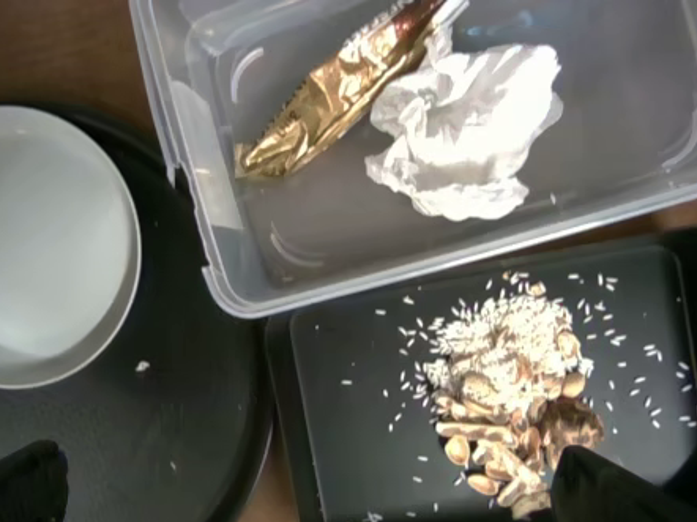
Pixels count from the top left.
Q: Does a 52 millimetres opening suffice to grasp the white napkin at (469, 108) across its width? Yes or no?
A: No
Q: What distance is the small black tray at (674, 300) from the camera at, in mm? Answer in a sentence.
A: Looking through the camera, the small black tray at (674, 300) is about 317 millimetres away.
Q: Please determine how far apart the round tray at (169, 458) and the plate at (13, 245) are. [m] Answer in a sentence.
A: The plate at (13, 245) lies at a distance from the round tray at (169, 458) of about 0.184 metres.
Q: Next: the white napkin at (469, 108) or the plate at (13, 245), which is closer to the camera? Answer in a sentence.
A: Comparing the white napkin at (469, 108) with the plate at (13, 245), the nearer to the camera is the white napkin.
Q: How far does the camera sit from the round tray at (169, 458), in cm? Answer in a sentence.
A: In camera coordinates, the round tray at (169, 458) has a depth of 35.3 centimetres.
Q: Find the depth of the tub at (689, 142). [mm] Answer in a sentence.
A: Along the camera's viewing axis, the tub at (689, 142) is 312 millimetres out.
